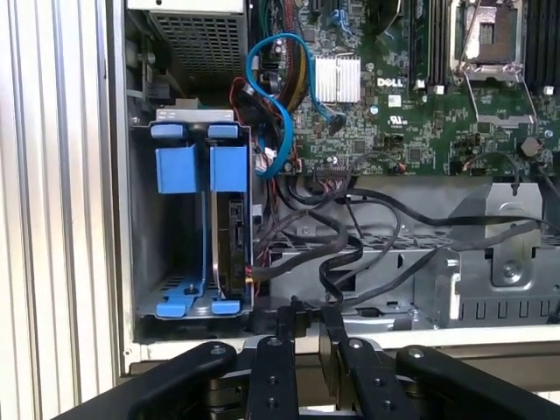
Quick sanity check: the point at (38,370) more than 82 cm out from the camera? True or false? False.
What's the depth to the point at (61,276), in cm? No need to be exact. That's 35 cm.
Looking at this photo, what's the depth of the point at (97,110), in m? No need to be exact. 0.34 m.
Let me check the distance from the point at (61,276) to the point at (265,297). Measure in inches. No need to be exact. Somewhere around 9 in.
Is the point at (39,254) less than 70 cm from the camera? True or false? True.
